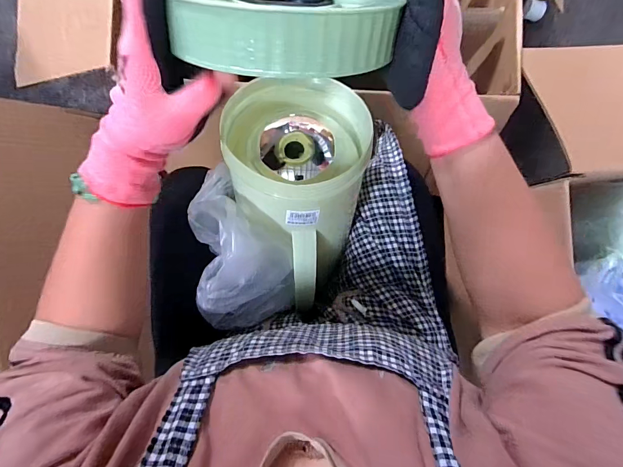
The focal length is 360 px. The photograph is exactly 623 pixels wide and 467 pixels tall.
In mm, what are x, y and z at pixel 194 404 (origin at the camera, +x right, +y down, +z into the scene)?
(-86, 126, 263)

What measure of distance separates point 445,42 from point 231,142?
0.739ft

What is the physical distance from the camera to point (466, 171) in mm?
260

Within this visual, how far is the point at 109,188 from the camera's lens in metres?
0.257

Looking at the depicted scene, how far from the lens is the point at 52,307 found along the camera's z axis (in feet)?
0.942

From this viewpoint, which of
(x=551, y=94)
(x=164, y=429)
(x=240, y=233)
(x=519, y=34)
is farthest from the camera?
(x=551, y=94)

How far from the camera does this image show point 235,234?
0.318m

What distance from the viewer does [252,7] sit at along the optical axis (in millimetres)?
213

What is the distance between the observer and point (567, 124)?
770 millimetres

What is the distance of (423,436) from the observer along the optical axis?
23.9 centimetres

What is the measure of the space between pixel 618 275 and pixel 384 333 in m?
0.457

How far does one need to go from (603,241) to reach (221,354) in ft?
2.120

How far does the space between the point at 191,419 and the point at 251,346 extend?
0.239 ft

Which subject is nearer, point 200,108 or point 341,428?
point 200,108

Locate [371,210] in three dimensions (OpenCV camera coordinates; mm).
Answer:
(73, -28, 438)

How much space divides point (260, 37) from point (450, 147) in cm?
14.8

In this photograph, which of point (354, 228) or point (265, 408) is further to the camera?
point (354, 228)

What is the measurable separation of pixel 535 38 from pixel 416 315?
0.925 m

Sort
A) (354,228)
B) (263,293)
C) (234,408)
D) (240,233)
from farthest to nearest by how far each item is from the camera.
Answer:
(354,228), (263,293), (240,233), (234,408)

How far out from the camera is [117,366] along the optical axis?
11.53 inches

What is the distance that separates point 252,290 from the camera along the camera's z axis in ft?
1.251

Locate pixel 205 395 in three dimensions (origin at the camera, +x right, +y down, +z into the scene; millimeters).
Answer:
(-80, 123, 271)

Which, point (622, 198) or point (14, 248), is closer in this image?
point (14, 248)
